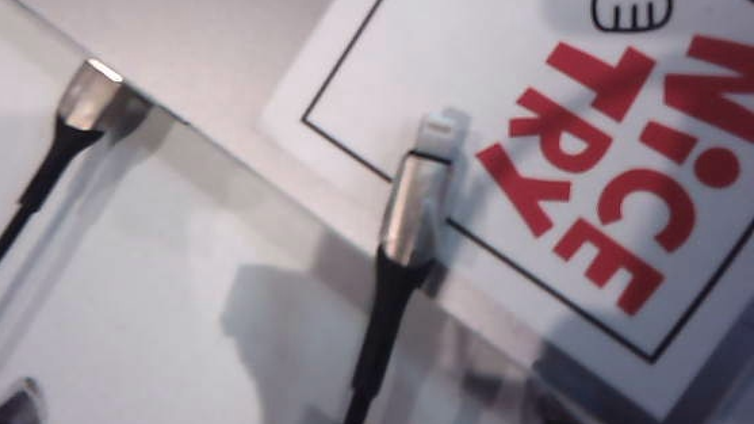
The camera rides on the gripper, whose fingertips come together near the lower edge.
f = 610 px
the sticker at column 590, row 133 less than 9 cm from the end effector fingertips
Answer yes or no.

yes

